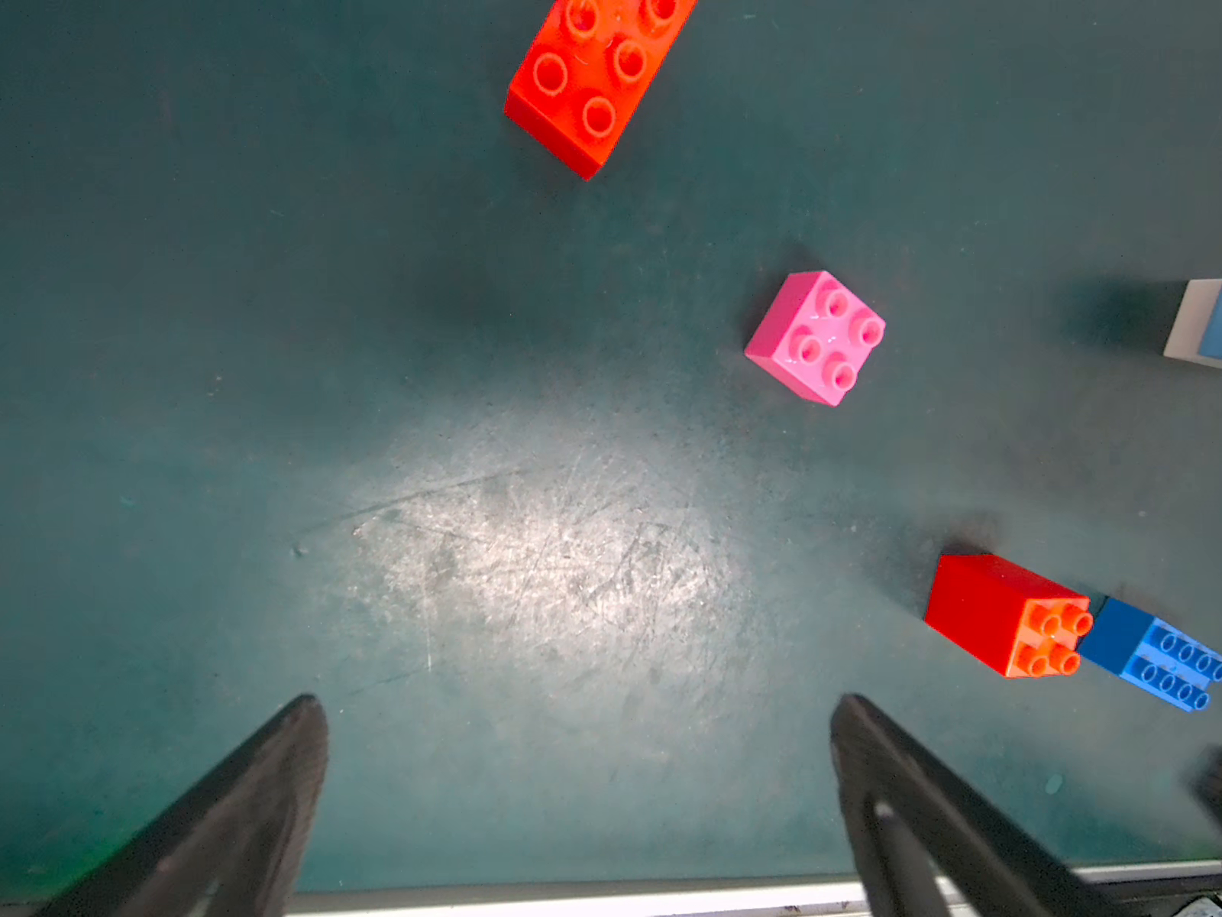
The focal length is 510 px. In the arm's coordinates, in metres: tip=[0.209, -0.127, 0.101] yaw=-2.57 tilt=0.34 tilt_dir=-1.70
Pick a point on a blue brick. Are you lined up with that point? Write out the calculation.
Blue brick: pixel (1136, 644)
Where the gripper would land: (521, 544)
Gap right in the image: about 0.276 m
Gap up in the image: about -0.064 m
Image right, in the arm's axes = (cos(yaw), sin(yaw)) = (cos(-2.57), sin(-2.57)) = (-0.841, -0.541)
Image up, in the arm's axes = (-sin(yaw), cos(yaw)) = (0.541, -0.841)
Move = gap right * image right + gap up * image up = 0.276 * (-0.841, -0.541) + (-0.064) * (0.541, -0.841) = (-0.267, -0.095) m
New position = tip + move = (0.209, -0.127) + (-0.267, -0.095) = (-0.058, -0.222) m
Length of the move = sqrt((-0.267)^2 + (-0.095)^2) = 0.283 m
Lined up (within 0.02 m)? 0.283 >= 0.02, so no
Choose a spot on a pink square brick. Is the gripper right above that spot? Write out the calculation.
Pink square brick: pixel (815, 338)
Where the gripper would land: (521, 544)
Gap right in the image: about 0.094 m
Gap up in the image: about 0.067 m
Image right, in the arm's axes = (cos(yaw), sin(yaw)) = (cos(-2.57), sin(-2.57)) = (-0.841, -0.541)
Image up, in the arm's axes = (-sin(yaw), cos(yaw)) = (0.541, -0.841)
Move = gap right * image right + gap up * image up = 0.094 * (-0.841, -0.541) + 0.067 * (0.541, -0.841) = (-0.043, -0.107) m
New position = tip + move = (0.209, -0.127) + (-0.043, -0.107) = (0.166, -0.234) m
Length of the move = sqrt((-0.043)^2 + (-0.107)^2) = 0.115 m
Lined up (within 0.02 m)? 0.115 >= 0.02, so no
